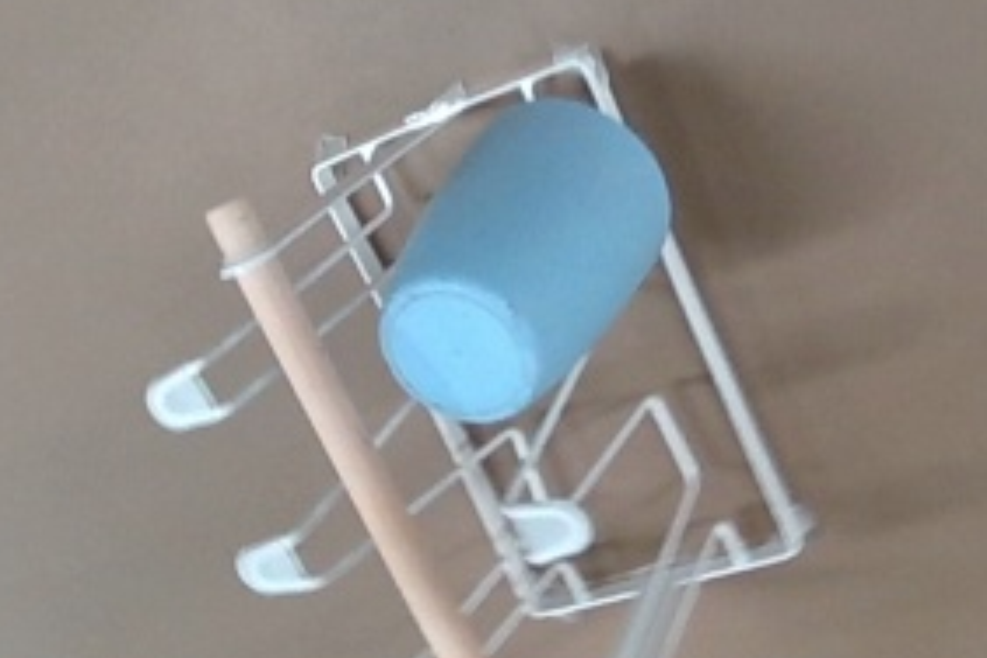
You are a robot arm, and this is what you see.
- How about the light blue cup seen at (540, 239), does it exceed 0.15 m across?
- no
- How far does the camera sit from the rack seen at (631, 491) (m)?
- 0.596 m or so.
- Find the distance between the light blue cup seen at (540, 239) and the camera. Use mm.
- That's 412 mm.
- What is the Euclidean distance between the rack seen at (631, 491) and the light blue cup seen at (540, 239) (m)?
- Approximately 0.212 m.
